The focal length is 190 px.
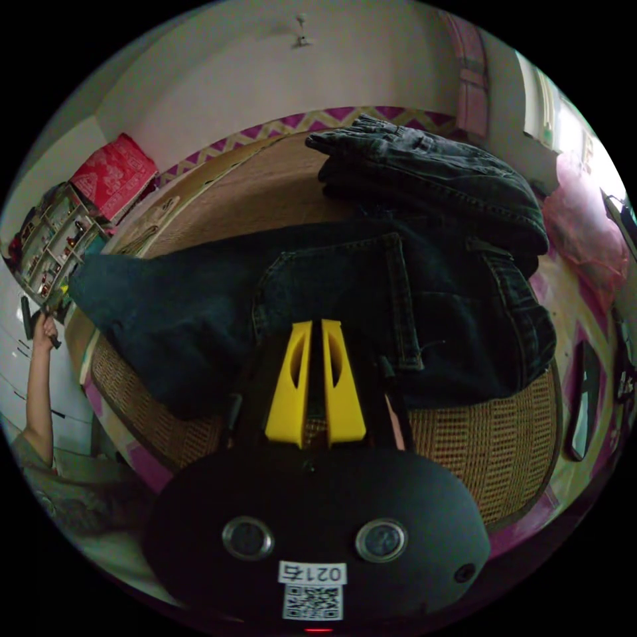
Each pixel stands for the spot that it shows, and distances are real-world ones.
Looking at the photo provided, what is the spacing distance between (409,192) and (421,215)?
4.0cm

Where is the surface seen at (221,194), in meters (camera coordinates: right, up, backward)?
(-0.385, 0.511, -0.585)

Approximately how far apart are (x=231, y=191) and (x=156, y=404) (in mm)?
729

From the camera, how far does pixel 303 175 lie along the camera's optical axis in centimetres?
50.8

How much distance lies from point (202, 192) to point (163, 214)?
0.219 metres

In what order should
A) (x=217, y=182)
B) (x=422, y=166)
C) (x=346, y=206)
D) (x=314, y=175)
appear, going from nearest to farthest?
(x=422, y=166), (x=346, y=206), (x=314, y=175), (x=217, y=182)

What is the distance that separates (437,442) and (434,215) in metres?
0.297

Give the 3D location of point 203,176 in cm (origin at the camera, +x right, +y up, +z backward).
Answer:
(-81.0, 102.8, -92.6)

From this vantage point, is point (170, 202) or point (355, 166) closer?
point (355, 166)

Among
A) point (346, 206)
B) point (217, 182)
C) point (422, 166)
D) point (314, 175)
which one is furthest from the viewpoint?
point (217, 182)

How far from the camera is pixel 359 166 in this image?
0.236m

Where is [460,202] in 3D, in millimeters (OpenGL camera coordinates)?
(197, 171, -190)

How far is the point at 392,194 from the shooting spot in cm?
24.5

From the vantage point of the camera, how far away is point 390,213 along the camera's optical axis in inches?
10.33

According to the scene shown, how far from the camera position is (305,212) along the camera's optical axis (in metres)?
0.374

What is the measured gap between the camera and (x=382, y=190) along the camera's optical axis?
250 mm

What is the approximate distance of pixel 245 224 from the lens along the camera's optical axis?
404 millimetres

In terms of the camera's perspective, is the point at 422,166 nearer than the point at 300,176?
Yes

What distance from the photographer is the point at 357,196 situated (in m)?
0.304

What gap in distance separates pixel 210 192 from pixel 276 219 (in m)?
0.604

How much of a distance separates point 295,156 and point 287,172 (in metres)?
0.264

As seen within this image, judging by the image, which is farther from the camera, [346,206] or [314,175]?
[314,175]

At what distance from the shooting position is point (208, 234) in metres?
0.426
